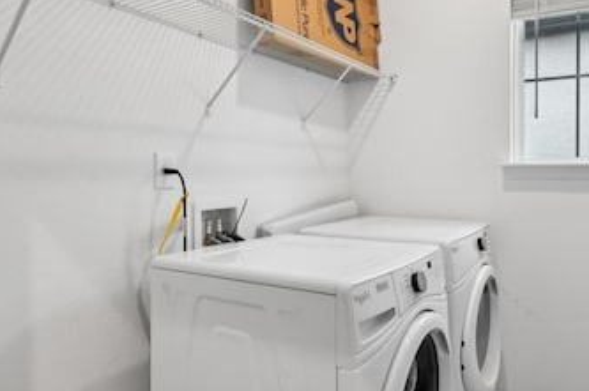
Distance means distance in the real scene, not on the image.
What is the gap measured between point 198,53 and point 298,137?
673 millimetres

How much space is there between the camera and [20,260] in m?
1.26

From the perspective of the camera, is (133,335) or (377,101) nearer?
(133,335)

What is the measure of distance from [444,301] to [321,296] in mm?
575

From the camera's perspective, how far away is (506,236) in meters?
2.15

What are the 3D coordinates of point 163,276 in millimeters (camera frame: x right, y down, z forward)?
(-357, 226, 1339)

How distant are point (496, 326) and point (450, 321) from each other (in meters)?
0.62

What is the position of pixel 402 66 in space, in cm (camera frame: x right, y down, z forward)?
(59, -70, 244)

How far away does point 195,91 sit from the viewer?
1719 mm

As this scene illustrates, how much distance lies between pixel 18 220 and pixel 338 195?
1.61 meters

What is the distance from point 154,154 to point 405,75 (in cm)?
145

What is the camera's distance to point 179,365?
1.30 metres

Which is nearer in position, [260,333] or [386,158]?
[260,333]

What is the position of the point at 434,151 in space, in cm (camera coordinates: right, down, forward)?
(74, -23, 235)

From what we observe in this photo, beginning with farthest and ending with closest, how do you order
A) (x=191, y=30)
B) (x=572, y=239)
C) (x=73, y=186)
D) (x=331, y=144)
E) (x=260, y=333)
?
(x=331, y=144), (x=572, y=239), (x=191, y=30), (x=73, y=186), (x=260, y=333)

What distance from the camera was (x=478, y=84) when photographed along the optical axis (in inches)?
87.0

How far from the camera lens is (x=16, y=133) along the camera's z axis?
125 centimetres

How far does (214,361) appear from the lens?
4.00 feet

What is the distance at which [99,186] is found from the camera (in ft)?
4.70

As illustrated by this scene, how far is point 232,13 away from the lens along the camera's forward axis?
1.42 m

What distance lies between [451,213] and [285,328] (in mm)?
1486

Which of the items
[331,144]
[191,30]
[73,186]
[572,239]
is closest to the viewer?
[73,186]

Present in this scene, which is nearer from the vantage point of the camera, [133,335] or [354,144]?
[133,335]
